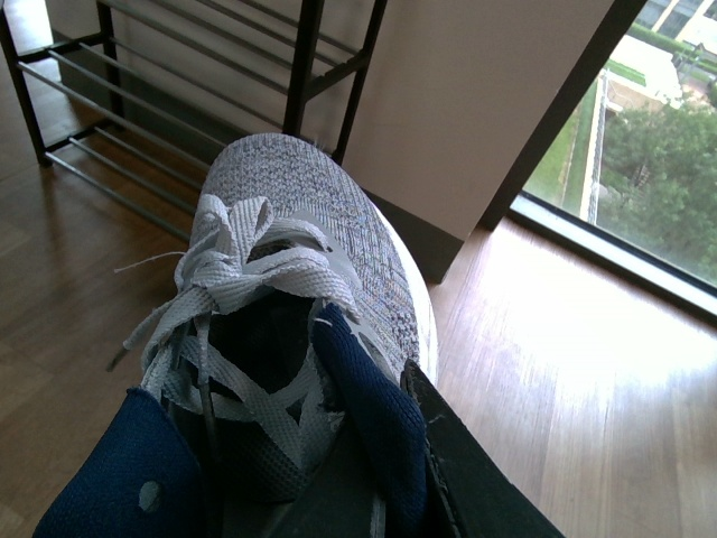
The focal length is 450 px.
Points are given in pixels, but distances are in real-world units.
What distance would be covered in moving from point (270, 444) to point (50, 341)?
2.319ft

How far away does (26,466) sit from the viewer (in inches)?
21.55

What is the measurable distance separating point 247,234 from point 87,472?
0.062 m

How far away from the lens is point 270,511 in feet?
0.340

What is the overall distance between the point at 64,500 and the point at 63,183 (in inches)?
37.82

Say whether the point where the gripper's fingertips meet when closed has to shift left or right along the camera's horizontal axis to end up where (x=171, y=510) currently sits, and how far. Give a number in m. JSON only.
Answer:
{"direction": "left", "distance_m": 0.044}

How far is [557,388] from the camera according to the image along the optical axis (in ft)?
2.745

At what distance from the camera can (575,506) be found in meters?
0.695

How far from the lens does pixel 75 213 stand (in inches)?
32.22

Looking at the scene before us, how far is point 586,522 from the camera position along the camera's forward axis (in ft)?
2.241

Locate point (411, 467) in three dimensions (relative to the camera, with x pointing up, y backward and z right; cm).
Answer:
(-2.8, -6.4, 0.8)

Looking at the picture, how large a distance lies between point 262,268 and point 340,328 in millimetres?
34

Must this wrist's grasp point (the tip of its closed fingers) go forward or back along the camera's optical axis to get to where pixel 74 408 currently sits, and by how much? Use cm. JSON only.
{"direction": "forward", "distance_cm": 50.5}

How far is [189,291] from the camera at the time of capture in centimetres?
10.3

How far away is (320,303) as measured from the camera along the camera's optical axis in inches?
3.67

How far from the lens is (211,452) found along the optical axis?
0.101 meters

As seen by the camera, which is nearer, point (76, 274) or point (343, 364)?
point (343, 364)

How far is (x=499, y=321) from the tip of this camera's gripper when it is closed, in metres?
0.859

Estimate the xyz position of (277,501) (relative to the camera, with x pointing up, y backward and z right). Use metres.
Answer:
(-0.053, -0.104, -0.019)

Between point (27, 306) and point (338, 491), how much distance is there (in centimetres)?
80.4

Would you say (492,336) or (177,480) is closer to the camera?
(177,480)

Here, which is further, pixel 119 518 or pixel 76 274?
pixel 76 274

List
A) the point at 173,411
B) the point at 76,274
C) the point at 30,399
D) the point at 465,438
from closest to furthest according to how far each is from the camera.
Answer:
the point at 465,438 < the point at 173,411 < the point at 30,399 < the point at 76,274

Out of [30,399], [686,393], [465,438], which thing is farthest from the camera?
[686,393]

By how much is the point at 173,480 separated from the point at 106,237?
2.734ft

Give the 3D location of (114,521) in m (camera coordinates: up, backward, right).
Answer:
(-0.044, -0.078, -0.043)

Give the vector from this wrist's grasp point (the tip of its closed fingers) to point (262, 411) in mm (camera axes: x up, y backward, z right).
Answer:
(-11, -7, -31)
